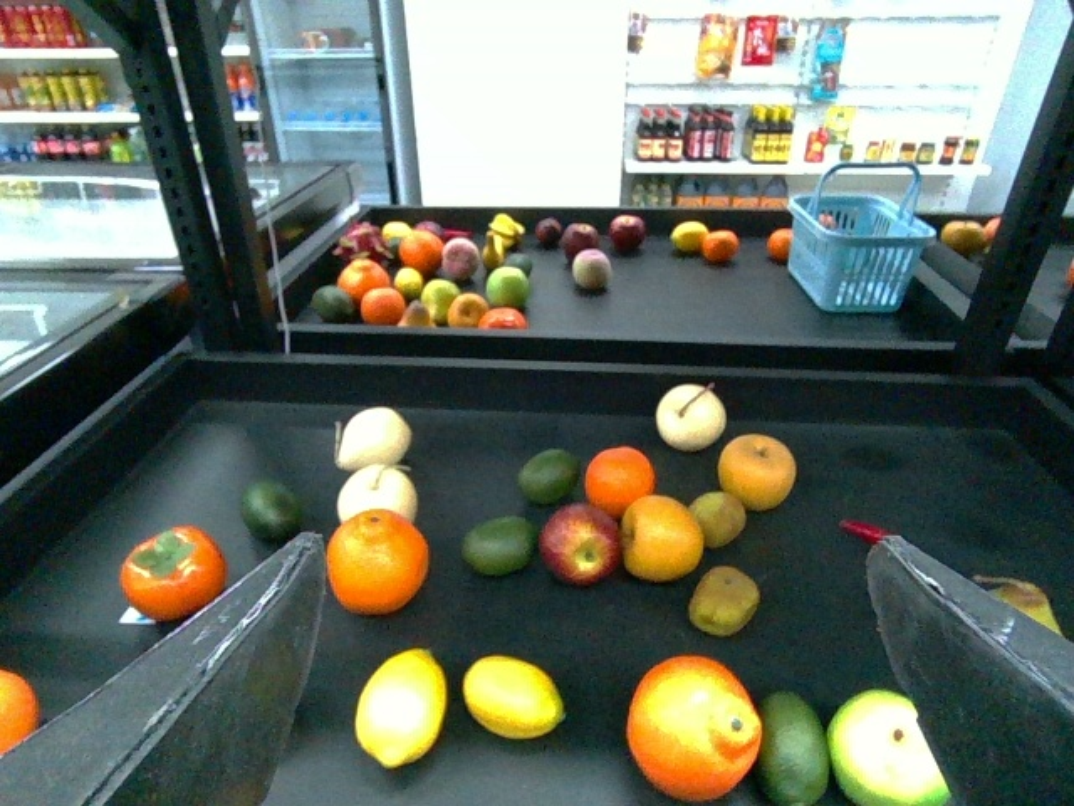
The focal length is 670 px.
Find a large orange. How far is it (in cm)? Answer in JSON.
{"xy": [692, 721], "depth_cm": 46.1}
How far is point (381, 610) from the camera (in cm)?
61.7
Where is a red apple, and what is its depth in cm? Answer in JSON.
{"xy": [579, 536], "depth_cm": 63.6}
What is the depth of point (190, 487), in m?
0.82
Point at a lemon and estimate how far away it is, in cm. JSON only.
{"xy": [405, 696], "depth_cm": 50.6}
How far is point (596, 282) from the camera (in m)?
1.30
